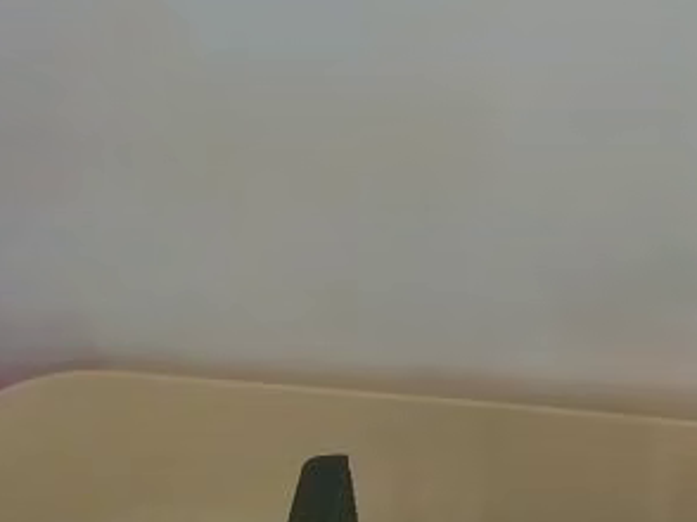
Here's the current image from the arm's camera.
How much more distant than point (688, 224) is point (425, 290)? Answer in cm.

4.0 centimetres.

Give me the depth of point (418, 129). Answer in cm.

21.8 centimetres.

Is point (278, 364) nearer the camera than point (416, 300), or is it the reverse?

Point (416, 300).

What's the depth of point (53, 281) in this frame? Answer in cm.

30.2 centimetres.

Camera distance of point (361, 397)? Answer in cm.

26.4 centimetres.

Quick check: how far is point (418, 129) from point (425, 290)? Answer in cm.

5.2 centimetres.

